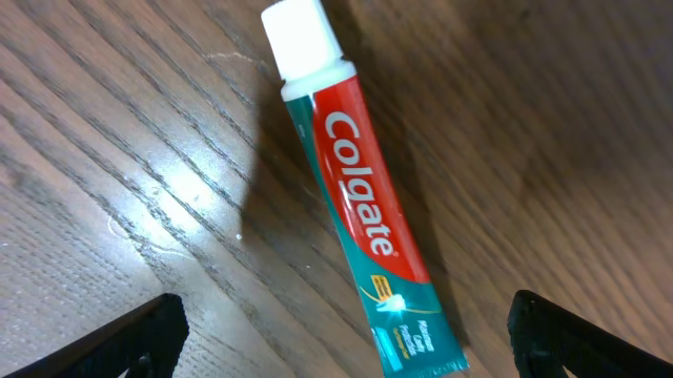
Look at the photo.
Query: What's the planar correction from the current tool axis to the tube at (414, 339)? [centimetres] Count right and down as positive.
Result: [2.9, 3.3]
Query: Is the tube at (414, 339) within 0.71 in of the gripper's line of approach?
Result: no
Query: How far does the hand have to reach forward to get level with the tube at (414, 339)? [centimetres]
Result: 1.8
